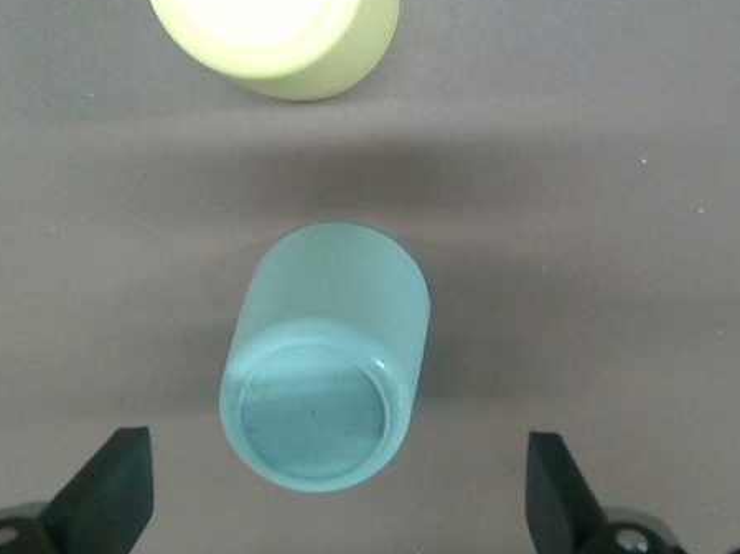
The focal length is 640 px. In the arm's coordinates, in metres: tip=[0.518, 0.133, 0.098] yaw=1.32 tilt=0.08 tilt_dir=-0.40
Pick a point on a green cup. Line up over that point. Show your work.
Green cup: pixel (327, 358)
Spot straight below the gripper: (350, 408)
Gap right in the picture: about -0.006 m
Gap up in the picture: about 0.016 m
Picture right, in the arm's axes = (cos(yaw), sin(yaw)) = (cos(1.32), sin(1.32)) = (0.248, 0.969)
Picture up, in the arm's axes = (-sin(yaw), cos(yaw)) = (-0.969, 0.248)
Move = gap right * picture right + gap up * picture up = -0.006 * (0.248, 0.969) + 0.016 * (-0.969, 0.248) = (-0.017, -0.002) m
Goal = tip + move = (0.518, 0.133) + (-0.017, -0.002) = (0.501, 0.131) m
Length of the move = sqrt((-0.017)^2 + (-0.002)^2) = 0.017 m
Lined up to begin with (within 0.02 m)? 0.017 < 0.02, so yes
